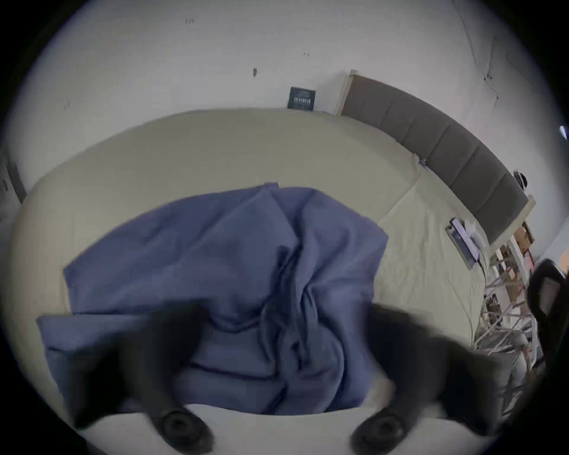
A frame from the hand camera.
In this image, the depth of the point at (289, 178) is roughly 11 inches.
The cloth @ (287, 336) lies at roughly 4 inches from the camera.
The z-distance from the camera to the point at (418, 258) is 9 inches.
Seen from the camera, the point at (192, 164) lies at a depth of 11 inches.
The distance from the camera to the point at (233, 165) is 11 inches.
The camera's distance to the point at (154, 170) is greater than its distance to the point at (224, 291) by 5 inches.
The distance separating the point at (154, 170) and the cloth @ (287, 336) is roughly 13 inches.
